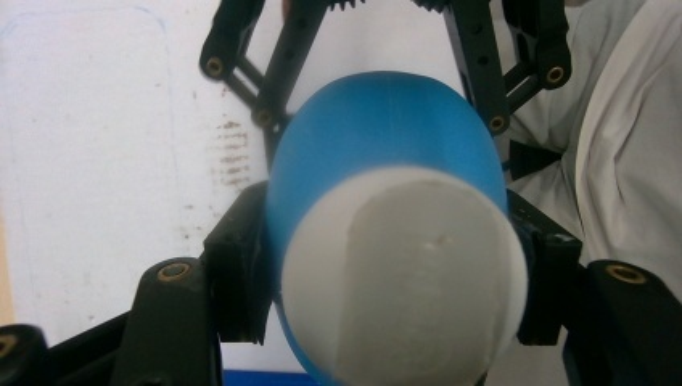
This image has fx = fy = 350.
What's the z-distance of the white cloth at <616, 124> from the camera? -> 39.5 centimetres
